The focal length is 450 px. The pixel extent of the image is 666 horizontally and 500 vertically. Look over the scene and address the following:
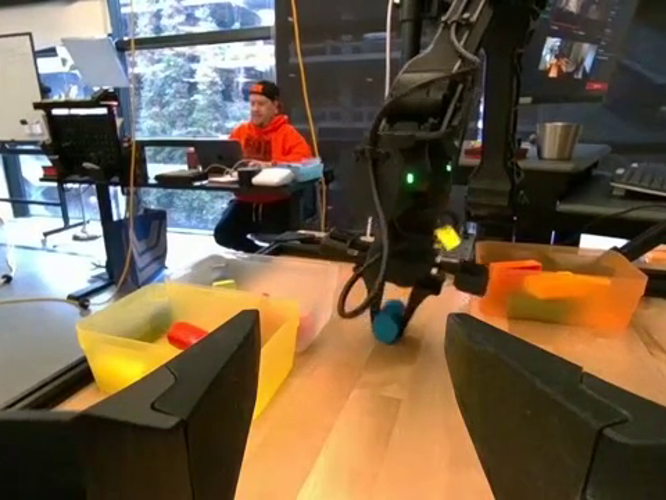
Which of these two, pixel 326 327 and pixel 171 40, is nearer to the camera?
pixel 326 327

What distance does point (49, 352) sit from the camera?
2.128m

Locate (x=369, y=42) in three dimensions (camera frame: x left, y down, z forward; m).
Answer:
(-0.258, -1.489, 3.254)

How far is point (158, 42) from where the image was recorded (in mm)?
3547

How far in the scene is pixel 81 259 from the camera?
3.453m

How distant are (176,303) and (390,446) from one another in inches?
11.07

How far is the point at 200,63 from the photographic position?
3530 mm

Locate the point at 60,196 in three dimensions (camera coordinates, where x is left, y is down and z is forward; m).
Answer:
(2.560, -0.502, 4.023)

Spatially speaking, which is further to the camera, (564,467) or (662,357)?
(662,357)

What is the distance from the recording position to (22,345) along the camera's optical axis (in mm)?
2178

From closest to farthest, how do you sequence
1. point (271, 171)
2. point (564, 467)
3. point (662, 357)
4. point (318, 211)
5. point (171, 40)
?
point (564, 467) → point (662, 357) → point (271, 171) → point (318, 211) → point (171, 40)

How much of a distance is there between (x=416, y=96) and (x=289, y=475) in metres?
0.350

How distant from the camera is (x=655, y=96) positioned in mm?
3194

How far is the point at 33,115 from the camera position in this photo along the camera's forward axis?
336.7 cm

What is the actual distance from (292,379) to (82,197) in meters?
4.254

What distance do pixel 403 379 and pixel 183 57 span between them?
3.745m

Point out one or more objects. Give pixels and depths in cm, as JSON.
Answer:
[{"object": "orange bin", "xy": [554, 284], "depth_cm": 55.9}, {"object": "person", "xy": [267, 146], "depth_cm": 274.4}, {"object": "yellow bin", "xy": [160, 329], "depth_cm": 50.6}]

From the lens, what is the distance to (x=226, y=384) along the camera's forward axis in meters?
0.076
